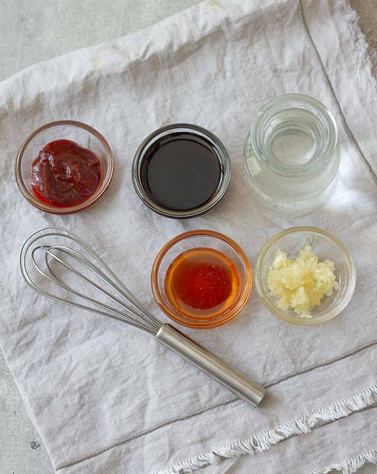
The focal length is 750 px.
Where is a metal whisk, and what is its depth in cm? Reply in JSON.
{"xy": [125, 306], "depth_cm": 47.1}
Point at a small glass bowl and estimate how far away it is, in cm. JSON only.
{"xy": [323, 253], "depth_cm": 48.0}
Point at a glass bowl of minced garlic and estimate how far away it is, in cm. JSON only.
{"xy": [305, 275], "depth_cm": 46.3}
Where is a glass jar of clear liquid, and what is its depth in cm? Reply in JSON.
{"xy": [292, 155], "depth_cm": 47.9}
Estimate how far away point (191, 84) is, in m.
0.499
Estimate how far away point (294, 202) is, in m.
0.478
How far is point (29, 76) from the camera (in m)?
0.498
